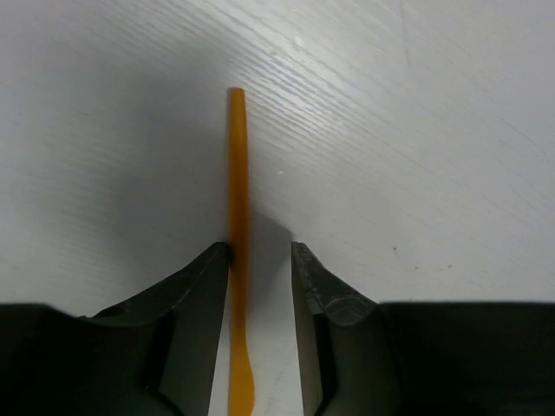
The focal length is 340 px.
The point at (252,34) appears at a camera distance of 12.2 cm.
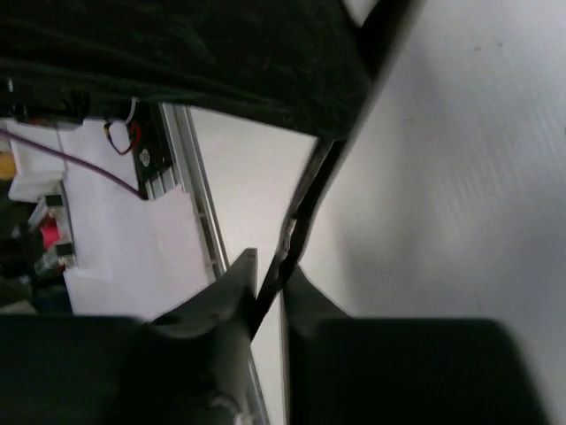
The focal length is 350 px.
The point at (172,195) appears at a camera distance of 39.1 cm.
